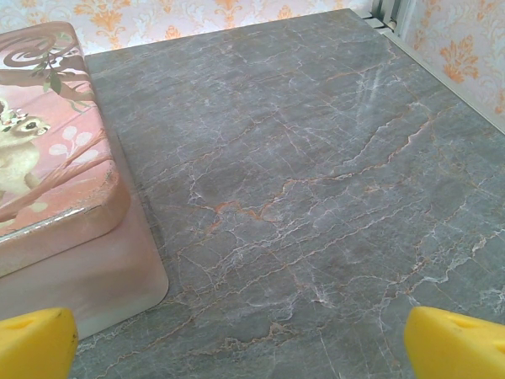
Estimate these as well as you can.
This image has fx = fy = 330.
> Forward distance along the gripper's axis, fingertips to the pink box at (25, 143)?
About 6 cm.
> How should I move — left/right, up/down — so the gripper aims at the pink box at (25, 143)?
9 cm to the left / 4 cm up.
